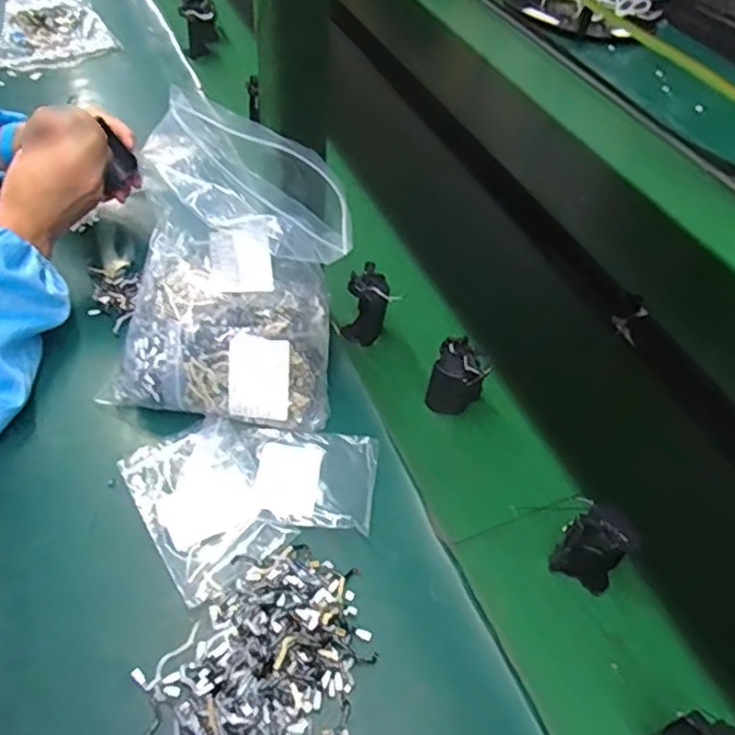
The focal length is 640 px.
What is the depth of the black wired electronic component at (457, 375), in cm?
59.3
